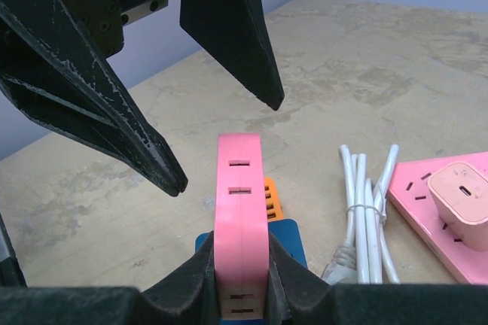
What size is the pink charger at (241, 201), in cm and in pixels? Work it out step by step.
Actual size ≈ 6.7 cm
Opposite edges: (241, 133), (241, 319)
Size in the image = 319 - 133 = 186 px
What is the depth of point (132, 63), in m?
0.57
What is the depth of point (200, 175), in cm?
36.5
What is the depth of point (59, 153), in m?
0.47
